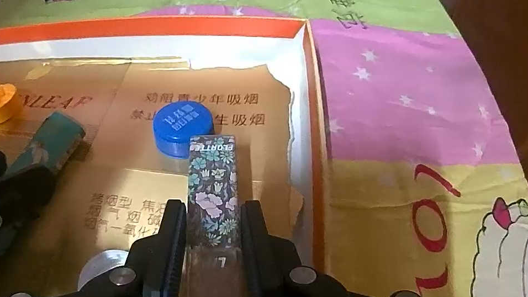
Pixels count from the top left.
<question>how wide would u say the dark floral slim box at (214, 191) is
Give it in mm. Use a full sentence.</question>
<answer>To grasp the dark floral slim box at (214, 191), the gripper must open about 19 millimeters.</answer>
